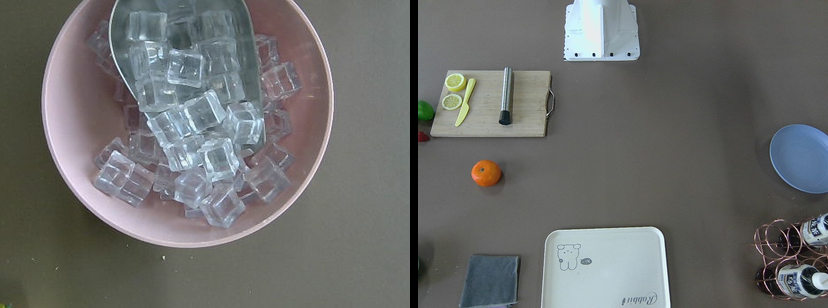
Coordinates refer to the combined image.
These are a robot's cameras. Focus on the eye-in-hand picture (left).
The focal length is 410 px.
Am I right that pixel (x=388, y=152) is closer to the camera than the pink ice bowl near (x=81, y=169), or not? No.
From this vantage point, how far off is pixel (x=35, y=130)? 0.380 m.
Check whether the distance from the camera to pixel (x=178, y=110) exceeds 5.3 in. Yes.
